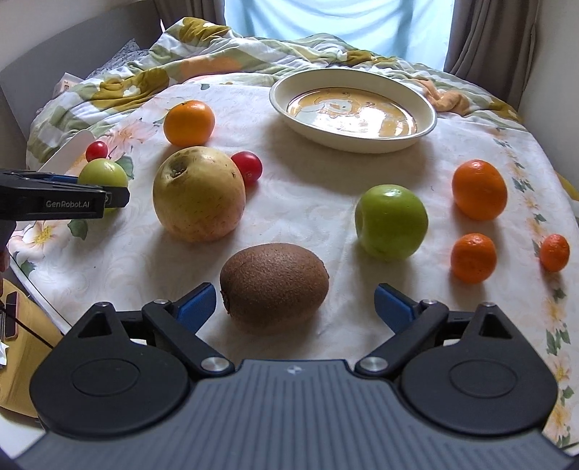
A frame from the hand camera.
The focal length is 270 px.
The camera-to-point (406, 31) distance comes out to 1103 millimeters.
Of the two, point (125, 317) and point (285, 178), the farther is point (285, 178).
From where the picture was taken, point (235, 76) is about 753 millimeters away.
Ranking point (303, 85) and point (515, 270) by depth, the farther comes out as point (303, 85).
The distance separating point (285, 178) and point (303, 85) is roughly 178 millimeters.
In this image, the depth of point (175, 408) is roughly 40 millimeters.
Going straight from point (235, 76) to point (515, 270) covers 856 millimeters.
